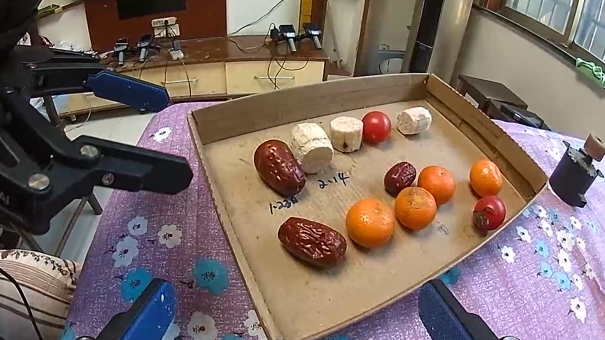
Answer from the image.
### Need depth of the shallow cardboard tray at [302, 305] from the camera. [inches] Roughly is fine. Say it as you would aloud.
seven inches

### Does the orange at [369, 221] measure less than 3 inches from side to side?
yes

